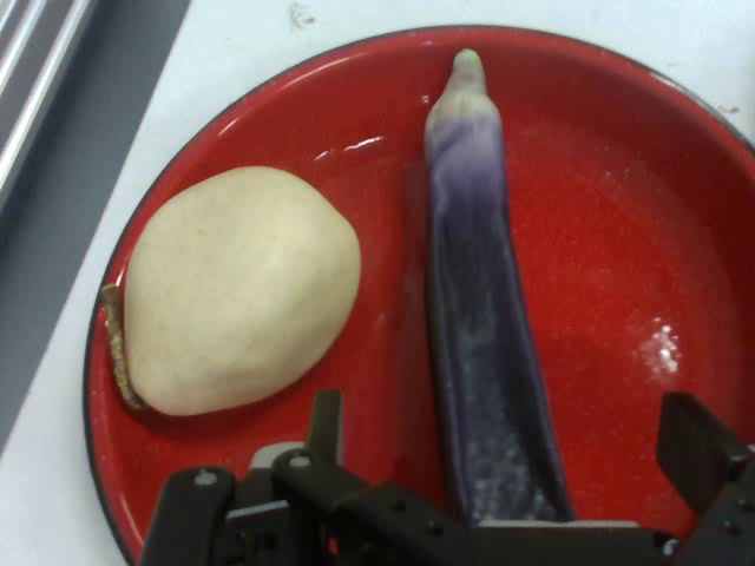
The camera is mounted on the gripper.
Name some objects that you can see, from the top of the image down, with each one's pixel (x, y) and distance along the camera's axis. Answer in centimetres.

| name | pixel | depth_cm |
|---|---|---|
| red plate | [632, 202] | 26.8 |
| purple eggplant | [501, 455] | 21.1 |

